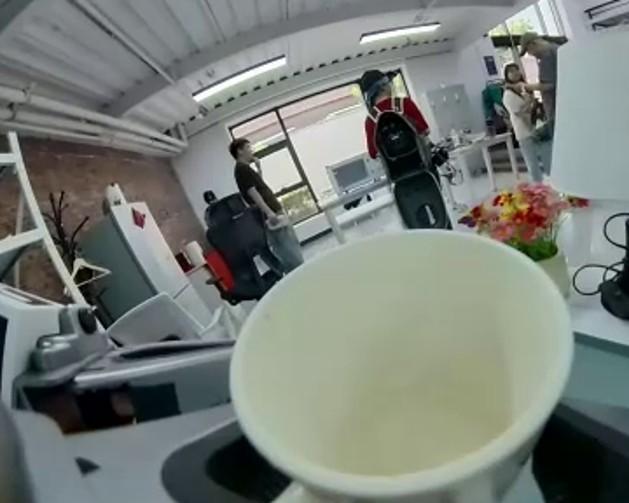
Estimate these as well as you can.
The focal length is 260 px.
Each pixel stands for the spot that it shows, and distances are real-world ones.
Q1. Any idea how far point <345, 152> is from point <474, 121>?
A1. ~2.68 m

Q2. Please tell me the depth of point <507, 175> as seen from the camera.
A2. ~3.10 m

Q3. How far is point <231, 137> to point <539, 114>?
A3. ~4.61 m

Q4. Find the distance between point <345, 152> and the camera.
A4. ~4.60 m

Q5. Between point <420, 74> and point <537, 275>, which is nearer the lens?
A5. point <537, 275>

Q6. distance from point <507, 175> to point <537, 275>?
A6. ~4.22 m

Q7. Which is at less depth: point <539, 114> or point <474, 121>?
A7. point <539, 114>

